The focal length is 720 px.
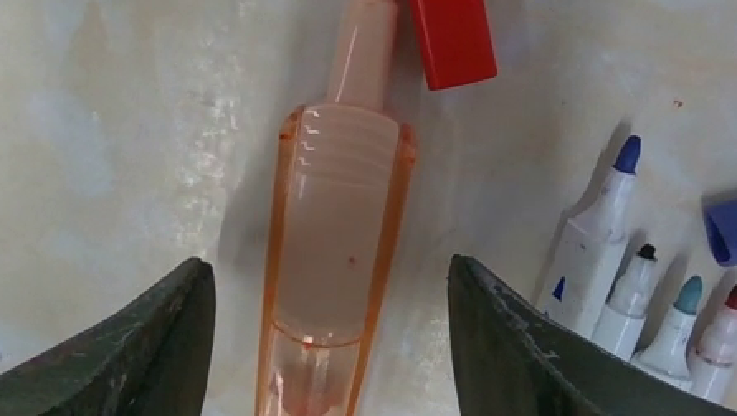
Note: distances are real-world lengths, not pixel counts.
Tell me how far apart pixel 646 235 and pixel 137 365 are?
104 mm

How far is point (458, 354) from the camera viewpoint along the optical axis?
0.461 ft

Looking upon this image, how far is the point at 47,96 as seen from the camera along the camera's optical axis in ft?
0.49

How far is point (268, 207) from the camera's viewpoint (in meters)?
0.15

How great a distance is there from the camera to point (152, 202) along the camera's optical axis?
0.15 m

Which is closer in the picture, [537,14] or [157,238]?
[537,14]

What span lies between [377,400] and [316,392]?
0.073 feet

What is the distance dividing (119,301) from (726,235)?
13.0cm

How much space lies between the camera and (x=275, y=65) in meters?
0.14

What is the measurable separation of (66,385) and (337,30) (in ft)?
0.28

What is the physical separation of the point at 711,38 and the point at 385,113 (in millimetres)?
64

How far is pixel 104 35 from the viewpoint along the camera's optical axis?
5.64 inches

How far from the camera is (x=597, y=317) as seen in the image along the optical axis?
0.15 meters

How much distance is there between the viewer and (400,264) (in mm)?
157

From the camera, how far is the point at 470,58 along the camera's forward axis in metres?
0.13

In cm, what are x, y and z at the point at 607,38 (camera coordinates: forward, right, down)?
(13.8, 4.6, -3.3)

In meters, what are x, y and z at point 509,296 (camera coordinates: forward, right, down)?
(0.122, 0.024, 0.015)

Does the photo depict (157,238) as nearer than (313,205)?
No

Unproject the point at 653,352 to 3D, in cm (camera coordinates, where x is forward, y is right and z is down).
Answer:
(15.0, 5.9, 3.0)

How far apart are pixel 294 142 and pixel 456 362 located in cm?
5.4
